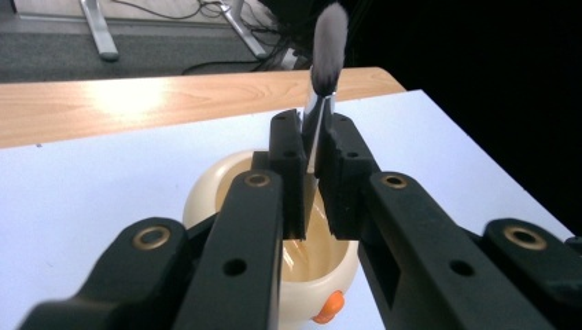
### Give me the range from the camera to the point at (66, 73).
approx. 113.7 centimetres

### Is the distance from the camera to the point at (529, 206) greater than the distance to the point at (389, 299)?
yes

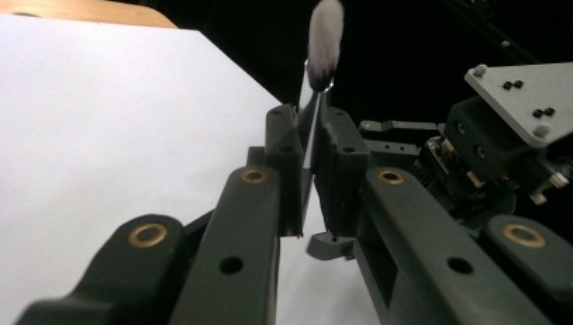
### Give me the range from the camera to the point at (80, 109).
approx. 26.3 centimetres

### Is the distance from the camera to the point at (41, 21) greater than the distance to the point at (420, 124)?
yes

